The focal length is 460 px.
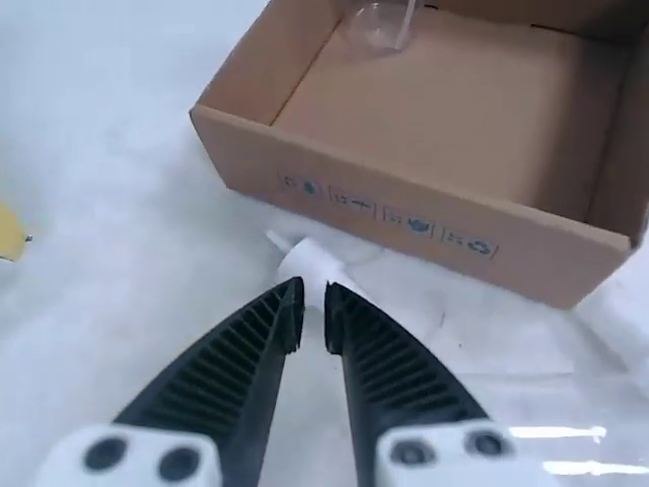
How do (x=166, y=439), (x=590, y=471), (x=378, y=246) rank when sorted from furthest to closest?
(x=378, y=246), (x=590, y=471), (x=166, y=439)

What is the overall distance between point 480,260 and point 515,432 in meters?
0.06

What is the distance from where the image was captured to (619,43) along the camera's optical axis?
0.732 feet

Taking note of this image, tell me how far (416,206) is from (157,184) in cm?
14.0

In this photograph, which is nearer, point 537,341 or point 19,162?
point 537,341

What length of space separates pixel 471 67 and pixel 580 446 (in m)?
0.19

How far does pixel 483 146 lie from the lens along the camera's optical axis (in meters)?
0.22

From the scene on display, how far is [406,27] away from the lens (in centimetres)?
23.6

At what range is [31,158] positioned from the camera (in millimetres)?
252

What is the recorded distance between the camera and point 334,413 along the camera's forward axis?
6.56 inches

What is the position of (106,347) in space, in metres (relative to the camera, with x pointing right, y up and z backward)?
(-0.094, -0.043, -0.189)

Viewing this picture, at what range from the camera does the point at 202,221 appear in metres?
0.22

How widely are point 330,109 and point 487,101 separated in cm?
8.0

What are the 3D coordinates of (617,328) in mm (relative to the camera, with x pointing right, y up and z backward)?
(102, -30, -166)

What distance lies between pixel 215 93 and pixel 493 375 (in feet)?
0.50

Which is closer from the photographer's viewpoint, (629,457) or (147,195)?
(629,457)

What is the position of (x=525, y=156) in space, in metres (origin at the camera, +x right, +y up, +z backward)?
(0.089, 0.041, -0.214)

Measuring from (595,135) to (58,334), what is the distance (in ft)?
0.84

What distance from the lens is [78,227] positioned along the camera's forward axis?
22.3cm

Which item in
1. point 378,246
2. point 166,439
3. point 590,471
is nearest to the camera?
point 166,439

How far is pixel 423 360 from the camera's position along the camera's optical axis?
4.07 inches

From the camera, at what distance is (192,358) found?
0.10 metres

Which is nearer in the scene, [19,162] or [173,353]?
[173,353]
